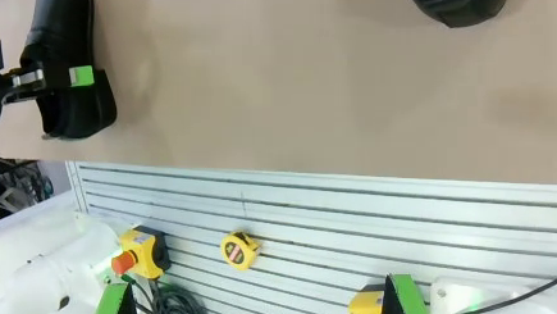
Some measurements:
(1) What's the minimum gripper opening that fits around the yellow tape measure? (Unit: cm)
Solution: 5.9 centimetres.
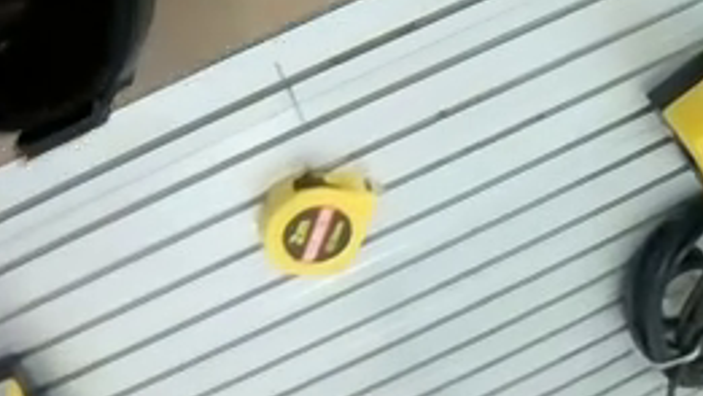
(2) What's the minimum gripper opening that fits around the tape measure? (Unit: cm)
Solution: 5.8 centimetres.
